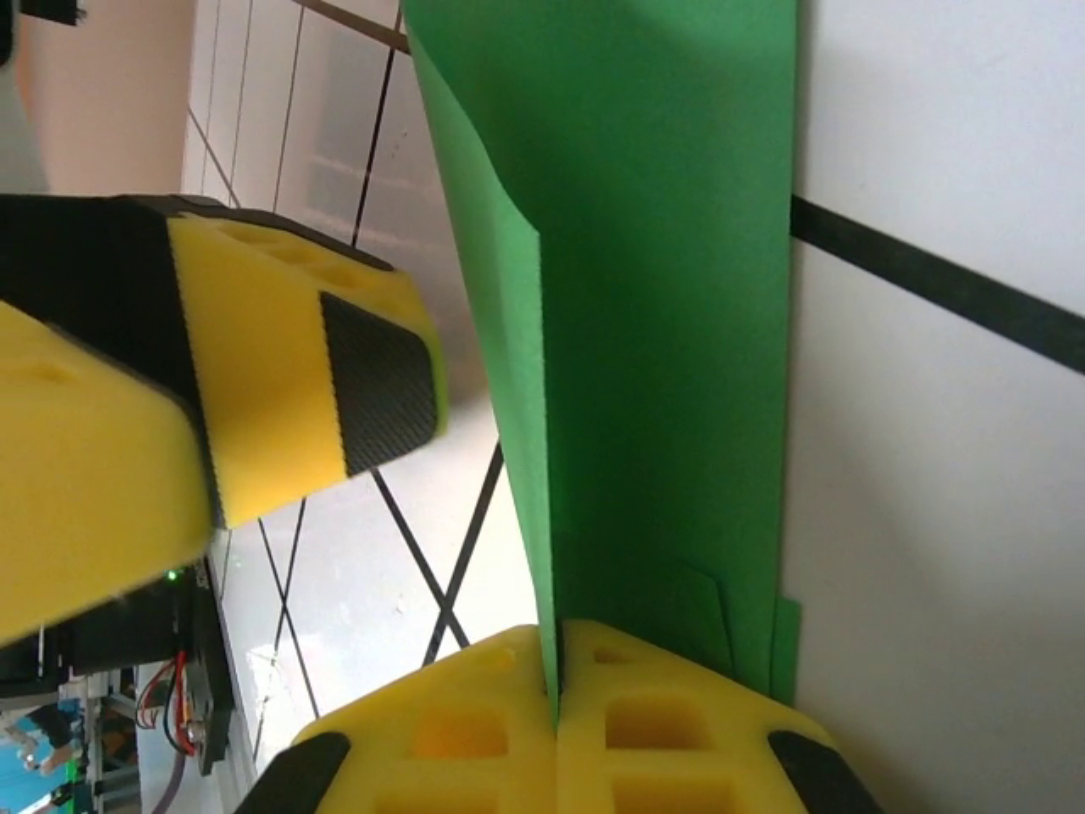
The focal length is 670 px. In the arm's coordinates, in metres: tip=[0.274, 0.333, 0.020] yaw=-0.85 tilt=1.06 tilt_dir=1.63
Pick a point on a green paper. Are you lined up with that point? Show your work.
Green paper: pixel (612, 136)
Going straight down, the gripper lands at: (600, 652)
Gap right in the picture ≈ 0.011 m
Gap up in the picture ≈ 0.073 m
Picture right, in the arm's axes = (cos(yaw), sin(yaw)) = (cos(-0.85), sin(-0.85)) = (0.660, -0.751)
Picture up, in the arm's axes = (-sin(yaw), cos(yaw)) = (0.751, 0.660)
Move = gap right · picture right + gap up · picture up = 0.011 · (0.660, -0.751) + 0.073 · (0.751, 0.660) = (0.062, 0.040) m
Target = tip + move = (0.274, 0.333) + (0.062, 0.040) = (0.336, 0.373) m
Length of the move = √(0.062² + 0.040²) = 0.074 m
Lined up (within 0.02 m)? 0.074 ≥ 0.02, so no
